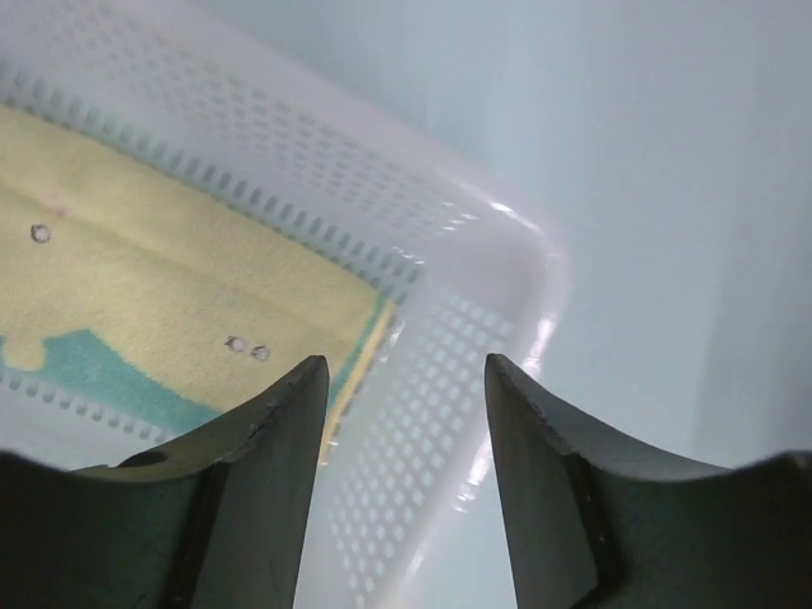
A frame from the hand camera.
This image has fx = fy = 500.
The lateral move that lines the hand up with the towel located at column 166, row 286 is 13 cm to the left.
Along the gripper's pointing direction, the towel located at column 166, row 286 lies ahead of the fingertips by 10 cm.
